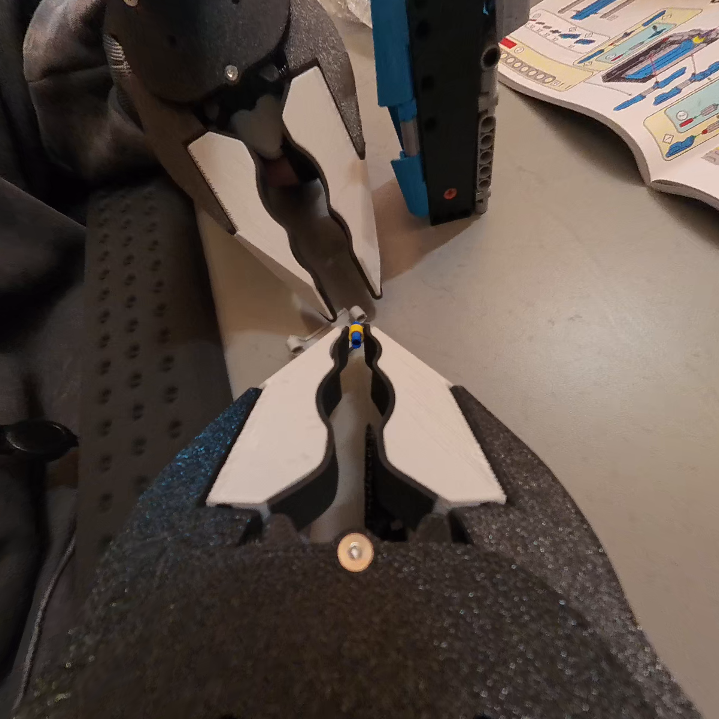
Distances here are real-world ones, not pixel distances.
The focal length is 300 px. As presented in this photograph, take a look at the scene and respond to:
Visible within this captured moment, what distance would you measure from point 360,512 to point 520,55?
12.44 inches

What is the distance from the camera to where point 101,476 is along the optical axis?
169 mm

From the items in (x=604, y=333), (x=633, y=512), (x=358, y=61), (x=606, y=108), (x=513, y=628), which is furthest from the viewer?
(x=358, y=61)

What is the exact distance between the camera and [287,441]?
0.251ft

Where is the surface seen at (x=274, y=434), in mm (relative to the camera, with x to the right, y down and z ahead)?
(-22, 20, 79)

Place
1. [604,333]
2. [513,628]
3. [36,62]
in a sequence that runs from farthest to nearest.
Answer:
1. [36,62]
2. [604,333]
3. [513,628]

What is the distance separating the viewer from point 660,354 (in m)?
0.132

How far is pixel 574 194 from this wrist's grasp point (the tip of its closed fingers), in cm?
14.5

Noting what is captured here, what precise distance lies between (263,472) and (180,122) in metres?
0.157

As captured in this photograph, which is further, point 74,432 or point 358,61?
point 358,61

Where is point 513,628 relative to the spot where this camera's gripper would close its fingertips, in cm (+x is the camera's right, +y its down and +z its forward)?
(2.3, 5.4, -10.9)

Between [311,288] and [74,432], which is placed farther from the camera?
[74,432]

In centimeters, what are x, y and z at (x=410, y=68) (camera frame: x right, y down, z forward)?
(2.0, -11.4, 11.8)

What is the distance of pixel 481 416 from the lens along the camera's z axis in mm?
84

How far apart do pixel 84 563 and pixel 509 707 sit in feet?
0.673

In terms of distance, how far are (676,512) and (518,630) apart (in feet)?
0.397

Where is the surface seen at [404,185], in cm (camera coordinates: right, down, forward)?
(2.4, -9.4, 16.2)

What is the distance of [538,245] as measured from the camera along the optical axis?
0.165 meters

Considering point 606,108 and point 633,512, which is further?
point 606,108

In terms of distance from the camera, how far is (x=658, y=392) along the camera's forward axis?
12.8 centimetres

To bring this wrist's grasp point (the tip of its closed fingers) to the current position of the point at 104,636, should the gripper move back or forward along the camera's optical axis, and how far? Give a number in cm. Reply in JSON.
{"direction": "back", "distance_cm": 10.7}

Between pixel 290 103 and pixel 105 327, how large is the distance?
0.191m

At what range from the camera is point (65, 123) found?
240 mm

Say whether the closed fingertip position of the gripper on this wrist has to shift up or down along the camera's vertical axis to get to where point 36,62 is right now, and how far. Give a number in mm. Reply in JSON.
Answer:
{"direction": "up", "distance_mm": 193}

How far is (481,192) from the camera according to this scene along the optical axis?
0.169m

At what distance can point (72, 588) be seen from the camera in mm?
200

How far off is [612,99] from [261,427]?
24.4 centimetres
